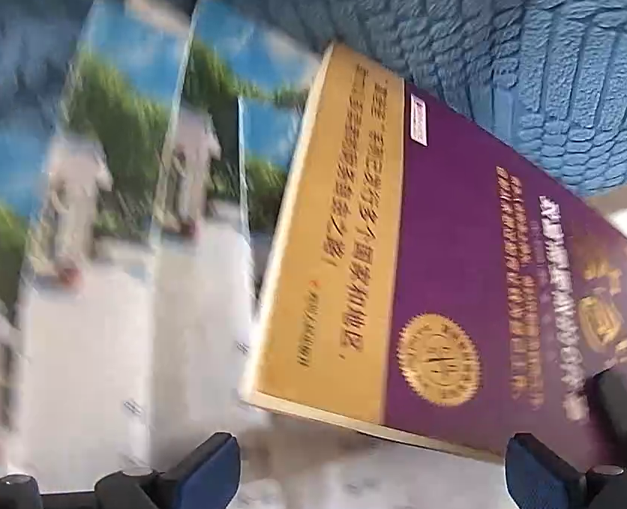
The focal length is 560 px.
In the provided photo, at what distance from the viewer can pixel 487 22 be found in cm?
21.7

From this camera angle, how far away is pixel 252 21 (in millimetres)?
210

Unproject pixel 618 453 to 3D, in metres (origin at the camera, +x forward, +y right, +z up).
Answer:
(0.190, 0.119, -0.077)

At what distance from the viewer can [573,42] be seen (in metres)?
0.22

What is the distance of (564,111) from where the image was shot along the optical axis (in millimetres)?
263

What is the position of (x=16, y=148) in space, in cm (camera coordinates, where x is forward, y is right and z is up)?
(14.7, -8.6, 3.2)

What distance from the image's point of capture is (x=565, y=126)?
10.84 inches

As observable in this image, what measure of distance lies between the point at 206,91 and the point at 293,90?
0.04 meters

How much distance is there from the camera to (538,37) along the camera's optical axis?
21.9 cm

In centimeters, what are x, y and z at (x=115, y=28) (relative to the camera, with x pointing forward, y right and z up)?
(17.2, -6.7, 7.6)

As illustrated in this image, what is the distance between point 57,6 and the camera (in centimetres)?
15.9

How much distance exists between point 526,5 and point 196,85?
132 mm

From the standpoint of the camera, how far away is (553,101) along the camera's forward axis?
0.846ft

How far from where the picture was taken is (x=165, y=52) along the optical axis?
0.18m
